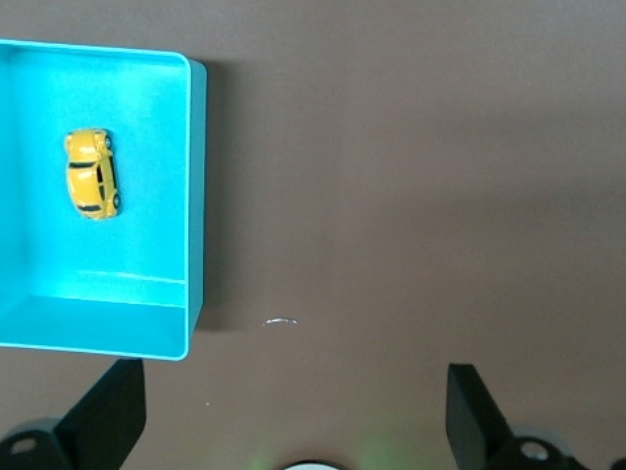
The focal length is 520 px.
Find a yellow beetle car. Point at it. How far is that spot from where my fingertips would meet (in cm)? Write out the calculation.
Where the fingertips would meet: at (296, 392), depth: about 16.4 cm
Yellow beetle car: at (90, 171), depth: about 56.7 cm
Ahead = object depth - fingertip depth = 56.7 - 16.4 = 40.3 cm
Right of the fingertips: about -25.3 cm
Down from the fingertips: about -9.1 cm
Total distance = sqrt(ahead^2 + right^2 + down^2) = sqrt(40.3^2 + (-25.3)^2 + (-9.1)^2) = 48.4 cm
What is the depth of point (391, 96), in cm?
57.7
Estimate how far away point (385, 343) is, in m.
0.656
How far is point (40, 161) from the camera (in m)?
0.601
